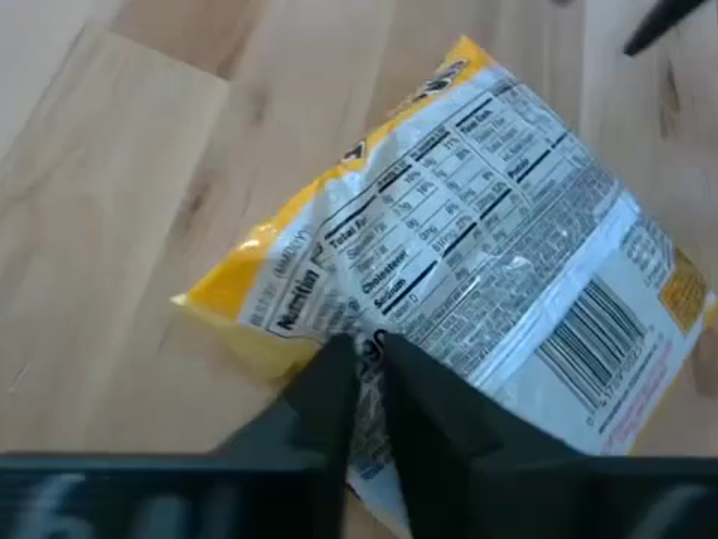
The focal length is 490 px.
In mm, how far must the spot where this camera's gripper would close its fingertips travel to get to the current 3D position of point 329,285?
19

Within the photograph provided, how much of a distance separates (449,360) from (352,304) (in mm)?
24

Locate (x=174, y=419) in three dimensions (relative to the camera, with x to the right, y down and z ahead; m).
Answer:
(-0.044, 0.036, 0.113)

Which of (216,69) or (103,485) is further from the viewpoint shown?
(216,69)

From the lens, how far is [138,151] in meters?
0.129

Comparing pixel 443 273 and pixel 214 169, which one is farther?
pixel 214 169

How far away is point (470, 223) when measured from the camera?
4.70 inches

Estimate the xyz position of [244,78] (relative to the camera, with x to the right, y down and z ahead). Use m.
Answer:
(-0.036, -0.059, 0.149)

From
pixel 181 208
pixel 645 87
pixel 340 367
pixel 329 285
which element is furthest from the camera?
pixel 645 87

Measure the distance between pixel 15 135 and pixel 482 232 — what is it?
0.393 feet

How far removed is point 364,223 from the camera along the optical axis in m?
0.113

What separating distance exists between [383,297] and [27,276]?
0.275ft

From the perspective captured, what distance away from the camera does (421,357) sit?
0.306 ft

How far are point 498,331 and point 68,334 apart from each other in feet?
0.328

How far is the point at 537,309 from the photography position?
11.8 cm

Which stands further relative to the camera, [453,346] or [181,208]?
[181,208]

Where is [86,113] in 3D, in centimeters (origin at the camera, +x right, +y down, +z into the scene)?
(-7.4, -4.2, 12.6)

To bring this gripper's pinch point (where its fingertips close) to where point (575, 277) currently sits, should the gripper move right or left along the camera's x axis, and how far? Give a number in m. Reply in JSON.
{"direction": "right", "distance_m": 0.051}

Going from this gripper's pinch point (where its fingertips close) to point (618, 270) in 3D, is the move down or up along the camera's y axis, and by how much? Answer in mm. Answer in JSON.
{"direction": "up", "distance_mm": 20}

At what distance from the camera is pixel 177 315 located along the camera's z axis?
12.0 centimetres

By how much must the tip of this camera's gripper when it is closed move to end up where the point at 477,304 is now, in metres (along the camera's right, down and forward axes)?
(0.024, -0.012, 0.003)

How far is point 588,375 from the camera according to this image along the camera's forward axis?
118 millimetres

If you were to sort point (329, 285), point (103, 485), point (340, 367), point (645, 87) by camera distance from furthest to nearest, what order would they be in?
point (645, 87) → point (329, 285) → point (340, 367) → point (103, 485)

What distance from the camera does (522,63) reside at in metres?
0.202

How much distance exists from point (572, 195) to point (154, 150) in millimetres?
114

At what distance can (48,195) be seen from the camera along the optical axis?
0.116 m

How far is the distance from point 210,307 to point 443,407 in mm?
59
